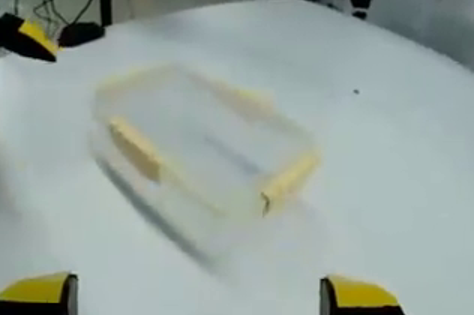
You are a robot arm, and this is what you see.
Distance of the container located at (212,161) from the lens in centimeters? Roughly is fine.
From the look of it, the container located at (212,161) is 30 cm from the camera.
the container located at (212,161) how wide
[centimeters] Roughly is fine.
The container located at (212,161) is roughly 13 cm across.
